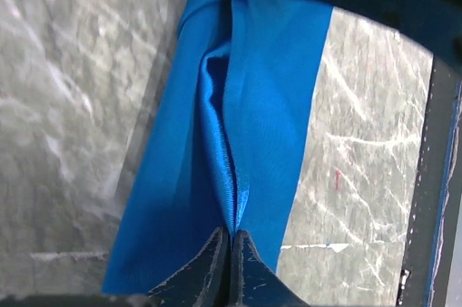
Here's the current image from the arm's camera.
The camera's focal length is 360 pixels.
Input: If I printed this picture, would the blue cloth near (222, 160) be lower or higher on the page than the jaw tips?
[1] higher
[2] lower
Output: 1
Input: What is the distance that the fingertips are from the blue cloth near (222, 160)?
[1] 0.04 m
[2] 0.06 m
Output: 1
